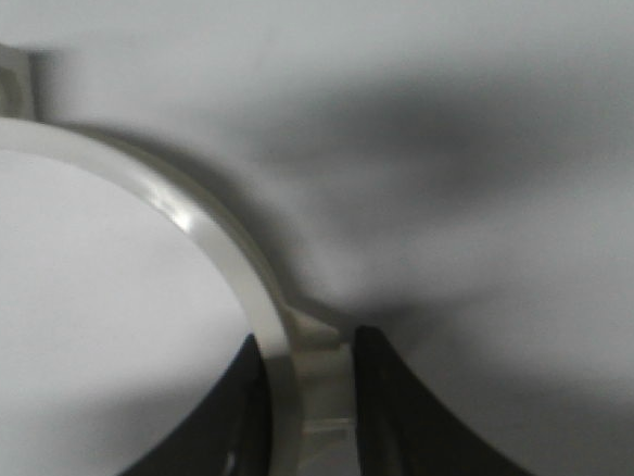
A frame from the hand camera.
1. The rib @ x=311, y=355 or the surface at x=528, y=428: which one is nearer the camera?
the rib @ x=311, y=355
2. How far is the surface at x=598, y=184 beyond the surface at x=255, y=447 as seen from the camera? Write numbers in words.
five centimetres
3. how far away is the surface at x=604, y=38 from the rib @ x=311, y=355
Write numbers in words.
ten centimetres
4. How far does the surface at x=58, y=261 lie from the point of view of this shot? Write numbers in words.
twelve centimetres
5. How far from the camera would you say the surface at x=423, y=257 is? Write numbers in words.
thirteen centimetres
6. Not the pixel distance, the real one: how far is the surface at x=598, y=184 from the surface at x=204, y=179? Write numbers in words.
nine centimetres
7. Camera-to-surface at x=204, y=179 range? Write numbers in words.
twelve centimetres
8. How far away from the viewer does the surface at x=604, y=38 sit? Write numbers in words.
twelve centimetres
